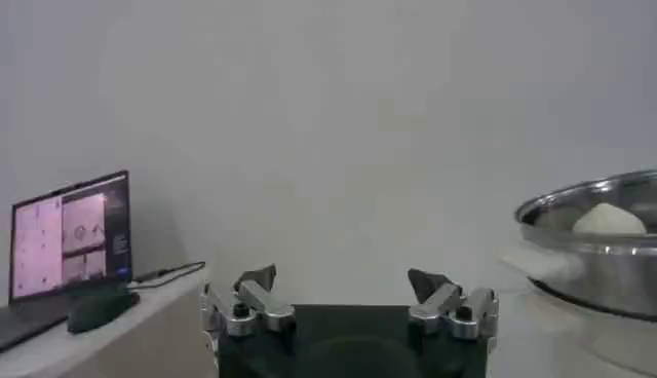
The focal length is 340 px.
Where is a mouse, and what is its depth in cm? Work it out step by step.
Location: (99, 308)
Opposite edges: (98, 295), (106, 323)
Span in the image = √((106 - 98)² + (323 - 295)²) = 29 px
Real span ≈ 4.5 cm
Distance = focal length × real span / span in the image = 340 × 4.5 / 29 = 52.8 cm
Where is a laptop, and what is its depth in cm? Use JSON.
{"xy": [69, 252], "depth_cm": 77.4}
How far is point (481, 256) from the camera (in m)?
0.69
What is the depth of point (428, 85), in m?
0.68
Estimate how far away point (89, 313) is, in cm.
48.5
